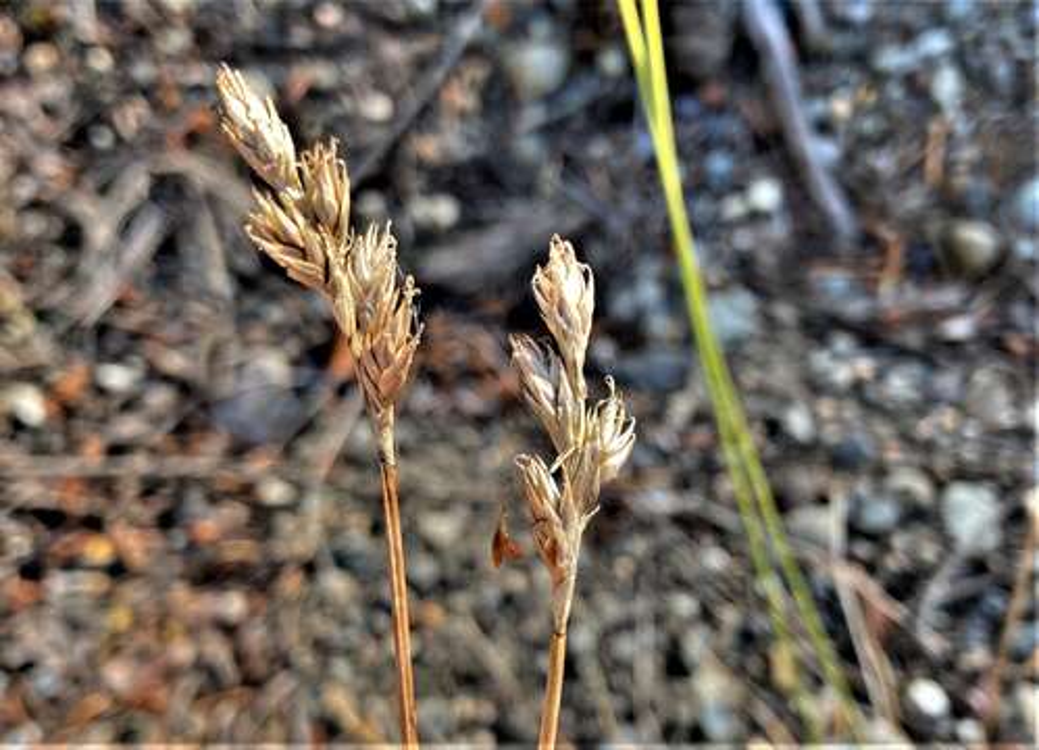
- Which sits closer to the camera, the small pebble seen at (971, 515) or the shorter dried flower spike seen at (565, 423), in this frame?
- the shorter dried flower spike
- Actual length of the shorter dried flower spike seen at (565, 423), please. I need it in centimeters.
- 2.6 cm
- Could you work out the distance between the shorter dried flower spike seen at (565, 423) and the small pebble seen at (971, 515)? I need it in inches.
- 4.0 in
